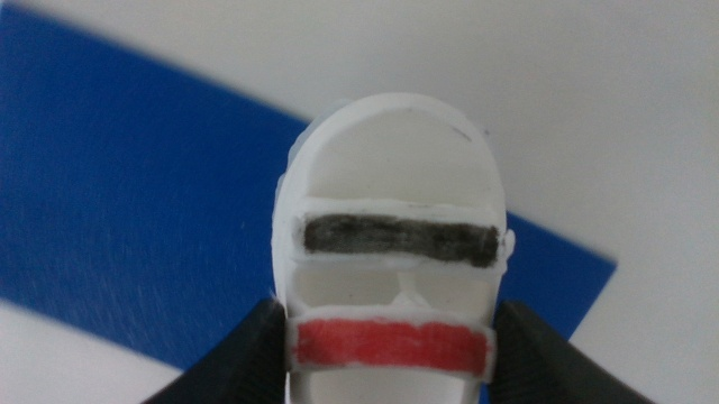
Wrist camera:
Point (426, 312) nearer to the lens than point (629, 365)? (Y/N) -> Y
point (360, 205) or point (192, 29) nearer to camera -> Point (360, 205), it seems.
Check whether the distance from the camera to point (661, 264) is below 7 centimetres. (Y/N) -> N
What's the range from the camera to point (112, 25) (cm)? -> Maybe 14.4 centimetres.
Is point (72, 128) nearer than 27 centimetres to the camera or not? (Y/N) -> Y
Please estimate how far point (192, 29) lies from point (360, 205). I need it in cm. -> It's about 8.1 centimetres.
